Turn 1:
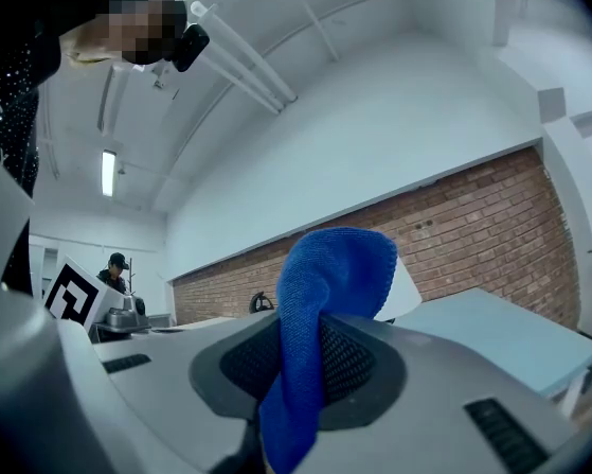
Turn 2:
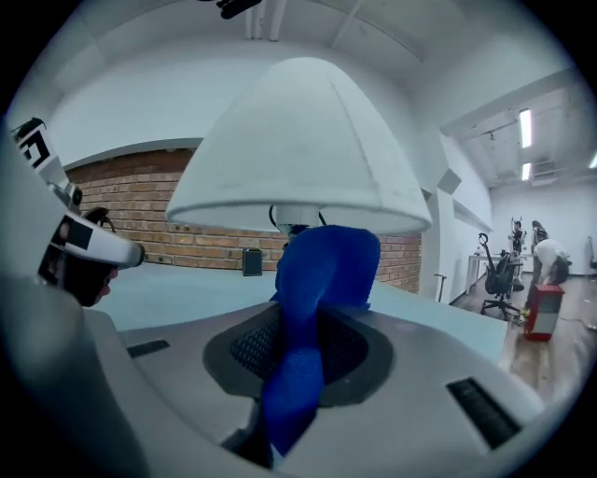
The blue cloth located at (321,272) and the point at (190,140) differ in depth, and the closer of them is the blue cloth located at (321,272).
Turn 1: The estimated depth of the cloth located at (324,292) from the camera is 10.1 cm.
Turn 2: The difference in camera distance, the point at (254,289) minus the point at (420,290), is -62.3 cm.
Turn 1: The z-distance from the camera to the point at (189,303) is 256.7 cm.
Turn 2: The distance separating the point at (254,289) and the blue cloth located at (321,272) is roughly 45.8 cm.
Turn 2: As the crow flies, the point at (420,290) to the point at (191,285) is 178.4 cm.
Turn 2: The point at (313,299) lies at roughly 9.7 cm from the camera.
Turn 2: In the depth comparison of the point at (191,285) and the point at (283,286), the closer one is the point at (283,286).
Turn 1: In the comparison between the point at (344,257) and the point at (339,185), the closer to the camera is the point at (344,257).
